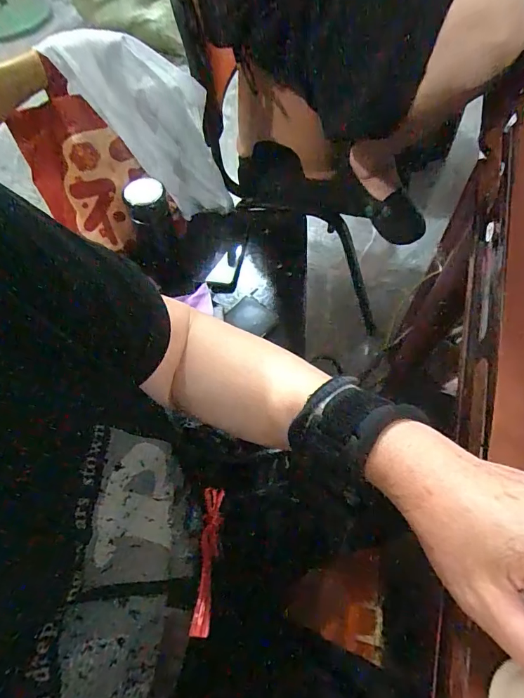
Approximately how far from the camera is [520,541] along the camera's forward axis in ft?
0.579

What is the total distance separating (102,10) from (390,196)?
222.7 centimetres

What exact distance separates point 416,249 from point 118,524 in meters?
1.236

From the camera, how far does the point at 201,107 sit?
2.673 ft

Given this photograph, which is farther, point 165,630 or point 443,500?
point 165,630

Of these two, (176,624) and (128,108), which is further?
(128,108)

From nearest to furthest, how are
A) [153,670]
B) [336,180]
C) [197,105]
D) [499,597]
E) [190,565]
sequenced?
[499,597]
[153,670]
[190,565]
[197,105]
[336,180]

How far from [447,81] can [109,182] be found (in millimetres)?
528

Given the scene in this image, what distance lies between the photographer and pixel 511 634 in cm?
17.6

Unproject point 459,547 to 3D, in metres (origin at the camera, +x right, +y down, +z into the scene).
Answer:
(0.089, 0.089, 0.188)

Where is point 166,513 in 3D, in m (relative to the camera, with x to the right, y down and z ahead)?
(-0.071, 0.122, 0.310)

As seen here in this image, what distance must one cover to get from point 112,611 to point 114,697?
4.6 cm

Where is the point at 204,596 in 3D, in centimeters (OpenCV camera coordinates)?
(-4.5, 19.3, 32.5)

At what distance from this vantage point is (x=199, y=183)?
833 millimetres

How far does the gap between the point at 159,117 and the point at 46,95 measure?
0.182 meters

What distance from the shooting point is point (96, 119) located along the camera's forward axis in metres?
0.670

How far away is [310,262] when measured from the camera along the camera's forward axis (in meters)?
1.401

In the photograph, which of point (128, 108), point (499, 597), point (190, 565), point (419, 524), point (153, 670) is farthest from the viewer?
point (128, 108)

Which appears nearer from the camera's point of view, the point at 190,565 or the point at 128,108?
the point at 190,565

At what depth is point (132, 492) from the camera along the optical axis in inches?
10.80

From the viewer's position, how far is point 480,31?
1.393ft

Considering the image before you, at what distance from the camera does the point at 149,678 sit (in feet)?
0.879

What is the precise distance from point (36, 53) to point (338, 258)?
0.995 meters
